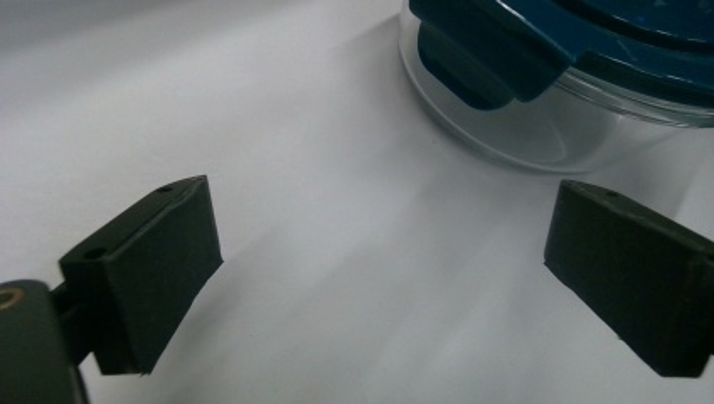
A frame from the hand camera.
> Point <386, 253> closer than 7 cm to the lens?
No
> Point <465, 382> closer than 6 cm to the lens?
No
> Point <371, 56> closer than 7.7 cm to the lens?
No
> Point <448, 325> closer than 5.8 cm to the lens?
No
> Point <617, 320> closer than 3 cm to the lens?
No
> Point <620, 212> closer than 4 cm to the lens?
No
